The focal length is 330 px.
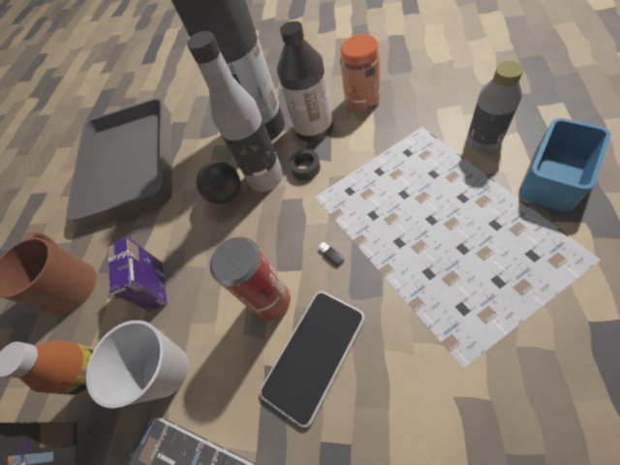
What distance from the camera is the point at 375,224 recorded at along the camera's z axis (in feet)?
1.535

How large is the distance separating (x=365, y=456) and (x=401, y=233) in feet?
0.861

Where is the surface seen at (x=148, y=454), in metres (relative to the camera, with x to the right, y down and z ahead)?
(-0.174, 0.240, 0.360)

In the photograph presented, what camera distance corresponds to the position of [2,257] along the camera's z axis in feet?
1.493

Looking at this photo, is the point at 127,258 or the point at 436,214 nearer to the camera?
the point at 127,258

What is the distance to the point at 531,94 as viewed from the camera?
0.529 m

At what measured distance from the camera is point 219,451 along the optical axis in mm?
349

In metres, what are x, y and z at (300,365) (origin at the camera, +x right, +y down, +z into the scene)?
(-0.011, 0.155, 0.387)

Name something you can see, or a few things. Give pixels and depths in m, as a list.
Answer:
- box (136,275): 0.417 m
- tray (122,165): 0.625 m
- can (250,277): 0.318 m

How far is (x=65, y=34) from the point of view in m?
0.949

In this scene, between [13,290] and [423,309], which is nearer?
[423,309]

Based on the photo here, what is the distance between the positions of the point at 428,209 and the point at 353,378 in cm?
24.4

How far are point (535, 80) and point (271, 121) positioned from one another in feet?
1.426

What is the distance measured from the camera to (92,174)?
24.69 inches

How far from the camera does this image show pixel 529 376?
1.141 feet

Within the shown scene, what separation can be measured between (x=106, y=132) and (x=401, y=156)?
0.591 metres

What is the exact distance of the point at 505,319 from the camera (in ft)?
1.240

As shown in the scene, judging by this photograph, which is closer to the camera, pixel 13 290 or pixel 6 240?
pixel 13 290
